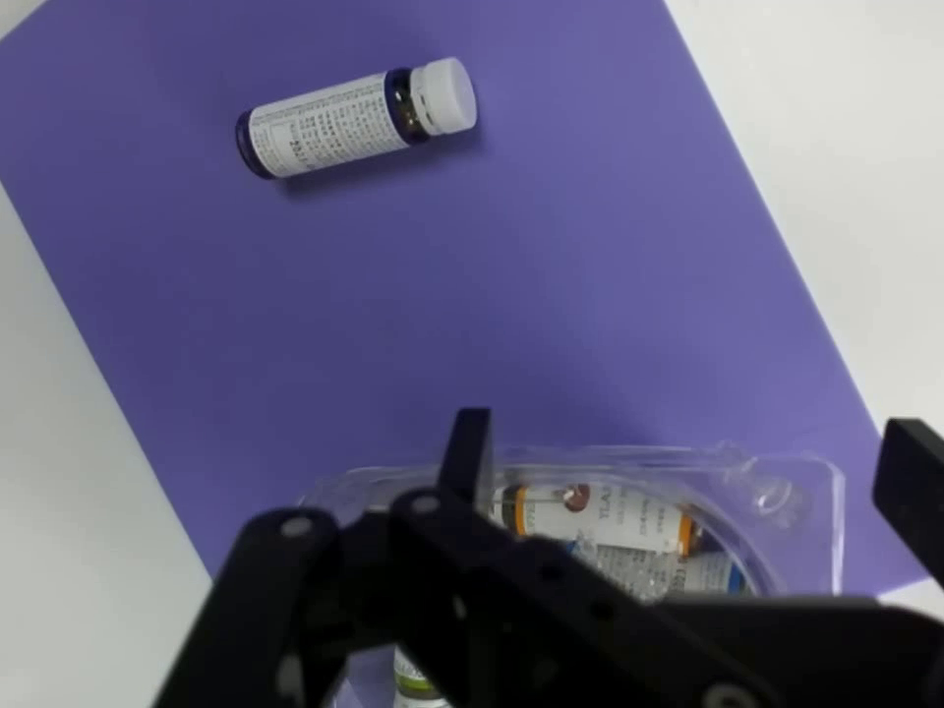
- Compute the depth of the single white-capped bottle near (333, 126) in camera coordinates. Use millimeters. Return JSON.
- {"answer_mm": 233}
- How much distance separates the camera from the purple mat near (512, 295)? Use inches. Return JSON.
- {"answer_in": 10}
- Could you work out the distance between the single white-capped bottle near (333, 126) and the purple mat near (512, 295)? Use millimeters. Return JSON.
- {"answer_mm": 80}
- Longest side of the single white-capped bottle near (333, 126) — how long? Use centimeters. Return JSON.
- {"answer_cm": 8}
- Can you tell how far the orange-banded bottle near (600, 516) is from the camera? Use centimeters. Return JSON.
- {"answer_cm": 23}
